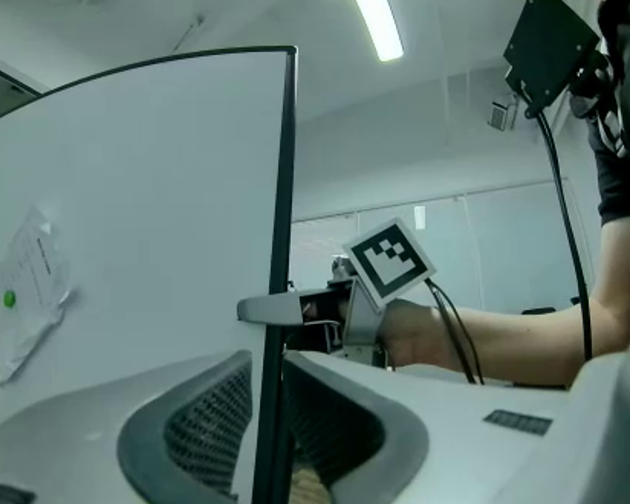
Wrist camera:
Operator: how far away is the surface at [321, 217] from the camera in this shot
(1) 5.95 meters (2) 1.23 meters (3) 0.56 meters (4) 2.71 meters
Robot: 4
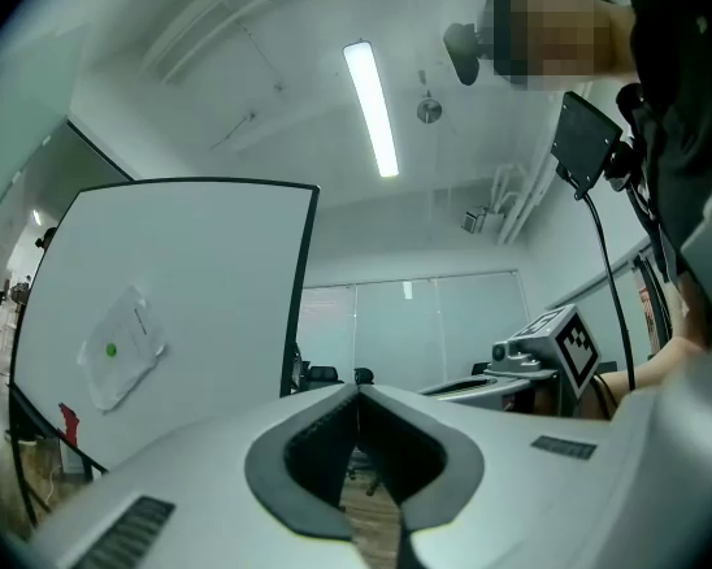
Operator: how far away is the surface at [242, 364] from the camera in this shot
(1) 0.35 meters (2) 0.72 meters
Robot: 1
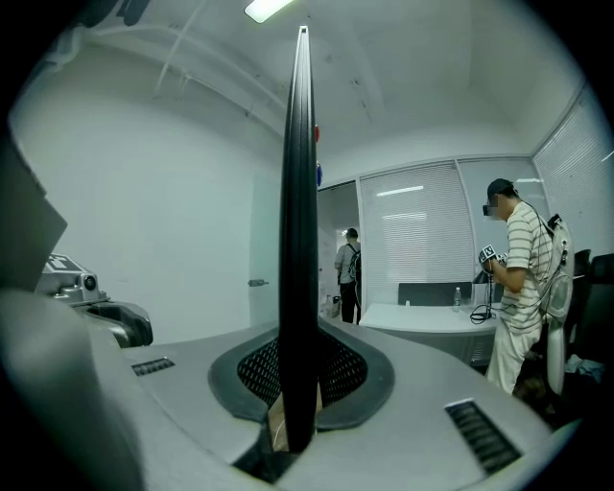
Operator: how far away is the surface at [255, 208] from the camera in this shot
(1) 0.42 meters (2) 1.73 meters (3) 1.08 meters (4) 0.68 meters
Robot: 2
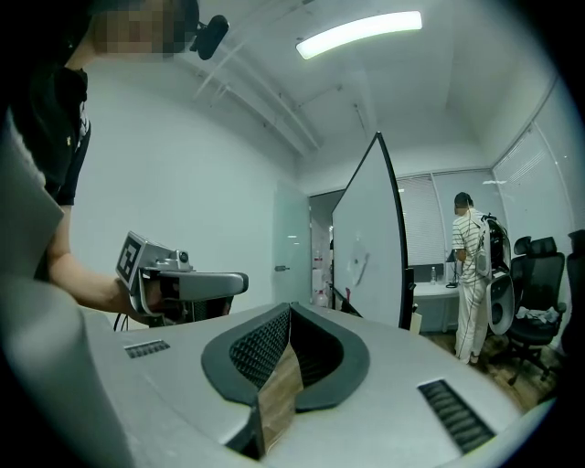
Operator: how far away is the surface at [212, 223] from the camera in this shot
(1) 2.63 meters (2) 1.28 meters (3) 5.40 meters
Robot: 2
